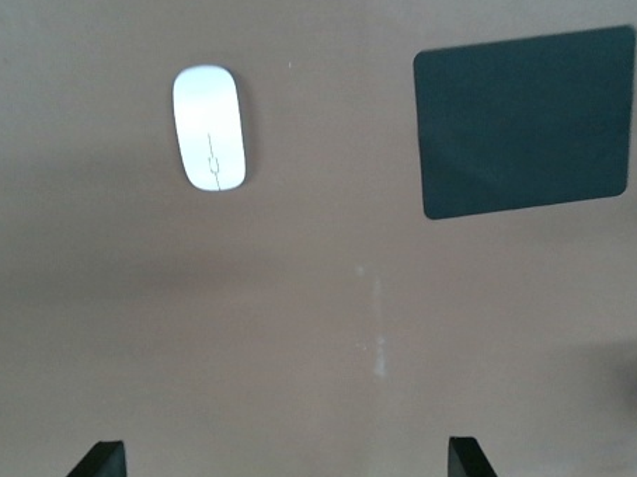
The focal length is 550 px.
How much up or down, in end-effector terms, separates the jaws' aim from the mouse at (205,97)? [centimeters] Answer: 16.4 centimetres up.
Forward gap along the gripper's axis between gripper tips and the mouse at (205,97)? [centimeters] Answer: 33.9 centimetres.
Is the gripper more to the left than the mouse at (205,97) is? Return a boolean. Answer: False
